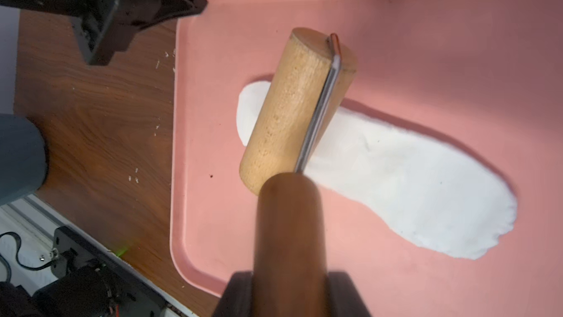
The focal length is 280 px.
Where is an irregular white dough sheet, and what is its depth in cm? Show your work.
Location: (438, 196)
Edges: (390, 228), (440, 141)
Size in the image = sqrt((440 - 390)**2 + (228 - 141)**2) = 100 px
Actual size ~ 7.2 cm
Depth = focal length * actual size / size in the image = 280 * 7.2 / 100 = 20.2 cm
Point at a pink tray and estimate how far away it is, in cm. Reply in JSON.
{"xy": [516, 57], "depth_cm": 18.5}
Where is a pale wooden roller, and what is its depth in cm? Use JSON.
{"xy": [304, 64], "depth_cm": 12.7}
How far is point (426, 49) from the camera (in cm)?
20.6
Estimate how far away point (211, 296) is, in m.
0.298
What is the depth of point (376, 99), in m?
0.220
